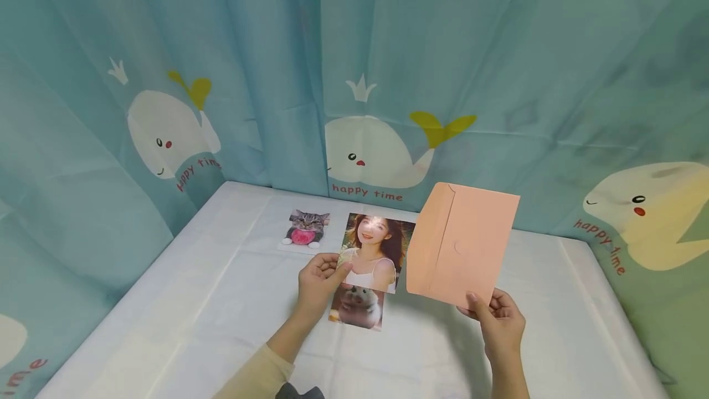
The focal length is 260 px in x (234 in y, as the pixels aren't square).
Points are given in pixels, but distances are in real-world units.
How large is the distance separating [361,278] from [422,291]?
116mm

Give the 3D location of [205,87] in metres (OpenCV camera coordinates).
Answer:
(-0.301, -0.248, 0.527)

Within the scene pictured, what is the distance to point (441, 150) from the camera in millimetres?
526

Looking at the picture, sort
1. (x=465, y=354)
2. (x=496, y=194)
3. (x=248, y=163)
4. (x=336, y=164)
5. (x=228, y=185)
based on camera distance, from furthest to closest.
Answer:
(x=228, y=185), (x=248, y=163), (x=336, y=164), (x=465, y=354), (x=496, y=194)

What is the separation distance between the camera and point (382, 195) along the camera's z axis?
0.668 metres

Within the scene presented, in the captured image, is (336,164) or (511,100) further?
(336,164)

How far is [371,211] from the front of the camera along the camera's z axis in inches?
27.61

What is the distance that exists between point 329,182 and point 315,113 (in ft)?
0.638

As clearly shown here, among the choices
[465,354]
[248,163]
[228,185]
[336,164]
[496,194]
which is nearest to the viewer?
[496,194]

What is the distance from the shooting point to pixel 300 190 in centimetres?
71.5

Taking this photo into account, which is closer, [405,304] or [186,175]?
[405,304]

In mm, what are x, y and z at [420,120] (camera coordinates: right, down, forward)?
(119, -158, 476)

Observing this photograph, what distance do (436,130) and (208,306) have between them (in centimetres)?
56.6

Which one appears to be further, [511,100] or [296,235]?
[296,235]

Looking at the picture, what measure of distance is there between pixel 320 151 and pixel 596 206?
2.136ft

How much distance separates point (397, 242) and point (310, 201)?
1.209 feet

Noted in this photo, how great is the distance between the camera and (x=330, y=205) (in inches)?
28.04

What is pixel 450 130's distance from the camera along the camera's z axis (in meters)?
0.485

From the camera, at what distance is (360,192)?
682 millimetres

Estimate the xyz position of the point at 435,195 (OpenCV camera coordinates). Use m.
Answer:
(0.132, -0.006, 0.432)

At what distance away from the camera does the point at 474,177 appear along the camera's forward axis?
572 millimetres

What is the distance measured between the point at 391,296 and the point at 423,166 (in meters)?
0.311

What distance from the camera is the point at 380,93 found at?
1.470 feet
